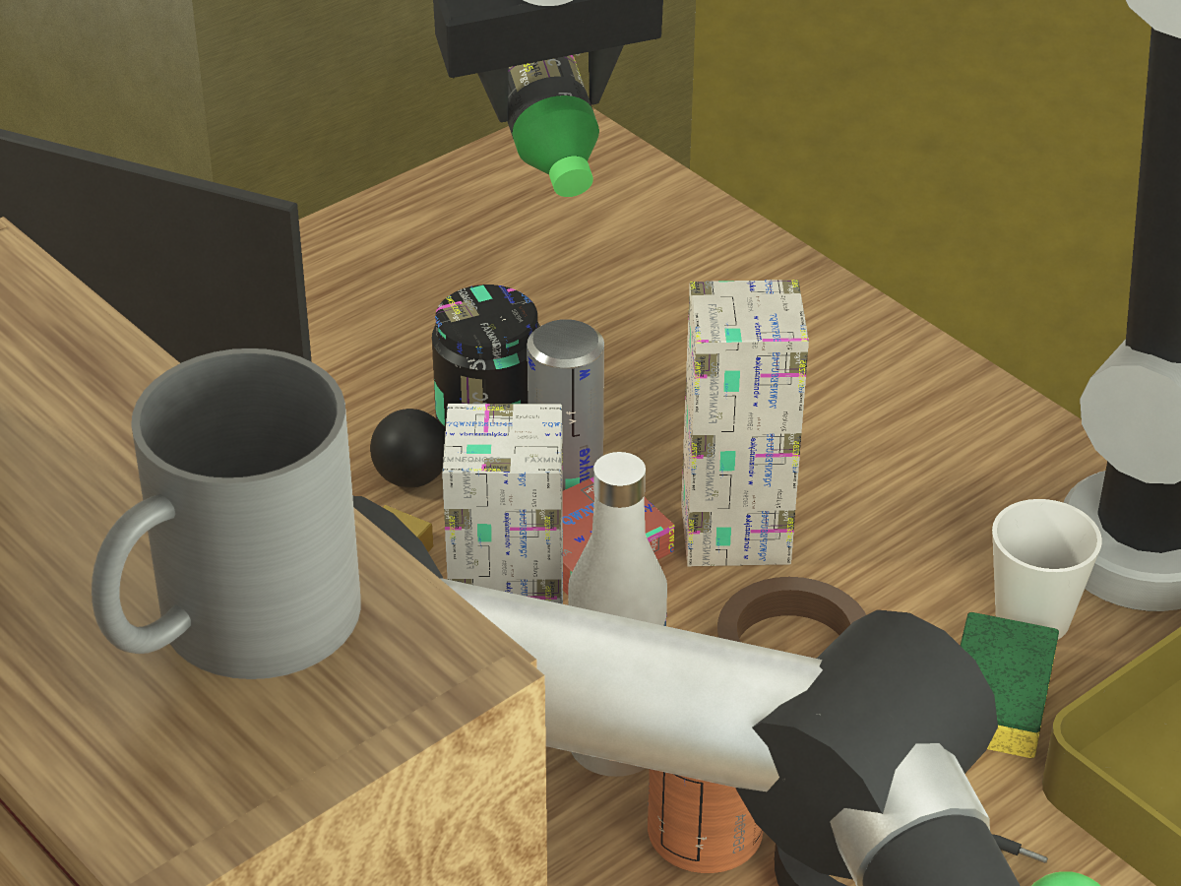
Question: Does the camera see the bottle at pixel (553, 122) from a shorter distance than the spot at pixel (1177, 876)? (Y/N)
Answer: N

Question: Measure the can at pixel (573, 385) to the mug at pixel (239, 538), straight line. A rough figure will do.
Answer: Approximately 0.8 m

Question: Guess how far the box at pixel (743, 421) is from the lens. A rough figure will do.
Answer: Approximately 1.6 m

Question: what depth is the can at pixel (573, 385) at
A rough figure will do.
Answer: Approximately 1.6 m

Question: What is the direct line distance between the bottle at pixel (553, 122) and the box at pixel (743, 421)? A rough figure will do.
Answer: Approximately 0.3 m

